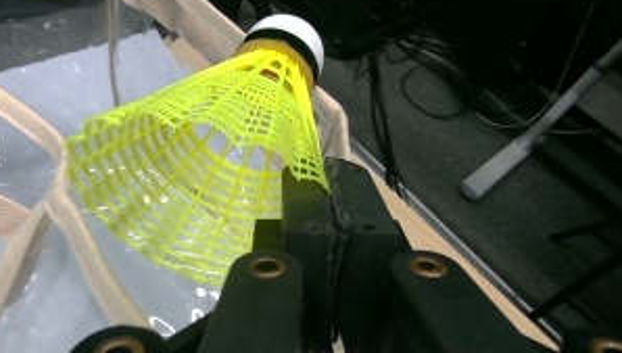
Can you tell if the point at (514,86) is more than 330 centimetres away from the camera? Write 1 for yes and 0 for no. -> 0
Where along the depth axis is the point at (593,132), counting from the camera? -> 168 centimetres.
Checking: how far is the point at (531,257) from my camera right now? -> 132 centimetres.
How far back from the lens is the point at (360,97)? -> 154 centimetres.
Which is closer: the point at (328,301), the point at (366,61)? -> The point at (328,301).
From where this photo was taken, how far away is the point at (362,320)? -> 8 centimetres.
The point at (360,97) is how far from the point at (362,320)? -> 150 centimetres.
